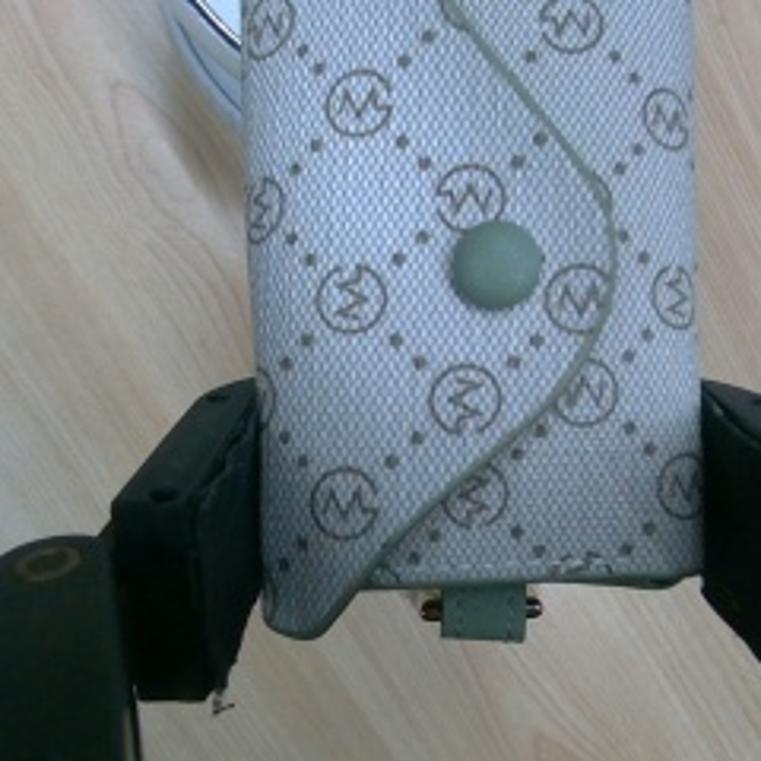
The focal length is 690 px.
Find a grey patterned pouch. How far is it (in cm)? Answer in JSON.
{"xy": [467, 299], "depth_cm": 8.1}
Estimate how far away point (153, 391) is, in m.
0.229
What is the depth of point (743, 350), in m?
0.275
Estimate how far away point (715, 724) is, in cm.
27.2
